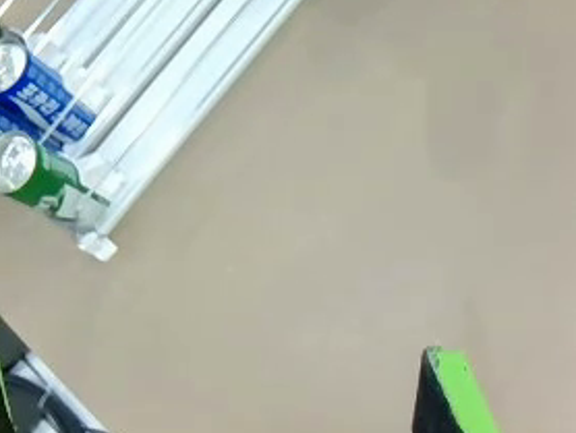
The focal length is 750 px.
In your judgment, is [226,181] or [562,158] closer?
[562,158]

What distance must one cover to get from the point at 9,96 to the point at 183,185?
0.178 meters

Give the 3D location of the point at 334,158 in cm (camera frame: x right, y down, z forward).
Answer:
(4.1, -5.0, 65.7)

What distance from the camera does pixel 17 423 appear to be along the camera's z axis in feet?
2.685

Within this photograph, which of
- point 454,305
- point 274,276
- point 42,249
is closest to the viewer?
point 454,305

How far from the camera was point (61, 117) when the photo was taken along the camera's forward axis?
0.660 metres

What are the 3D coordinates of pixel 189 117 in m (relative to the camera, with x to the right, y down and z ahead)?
(-0.091, -0.092, 0.693)

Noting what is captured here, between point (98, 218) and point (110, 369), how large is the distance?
0.454 feet

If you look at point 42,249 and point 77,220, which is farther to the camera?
point 42,249

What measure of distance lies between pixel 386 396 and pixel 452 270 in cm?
11.5

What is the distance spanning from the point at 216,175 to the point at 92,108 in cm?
14.7

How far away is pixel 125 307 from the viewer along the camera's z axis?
67.3cm

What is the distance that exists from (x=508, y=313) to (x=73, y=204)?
0.373 meters

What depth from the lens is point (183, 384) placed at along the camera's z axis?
0.642m

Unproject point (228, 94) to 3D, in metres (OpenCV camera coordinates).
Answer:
(-0.055, -0.114, 0.698)

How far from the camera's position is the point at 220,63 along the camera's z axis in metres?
0.700

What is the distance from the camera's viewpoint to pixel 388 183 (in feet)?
2.100

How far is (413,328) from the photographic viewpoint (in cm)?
60.6

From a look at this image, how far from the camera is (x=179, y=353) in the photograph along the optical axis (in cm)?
64.9

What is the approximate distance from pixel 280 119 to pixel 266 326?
186 millimetres

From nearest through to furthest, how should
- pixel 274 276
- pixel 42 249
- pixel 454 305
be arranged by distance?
pixel 454 305 < pixel 274 276 < pixel 42 249

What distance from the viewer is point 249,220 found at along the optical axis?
26.10 inches

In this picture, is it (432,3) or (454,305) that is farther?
(432,3)
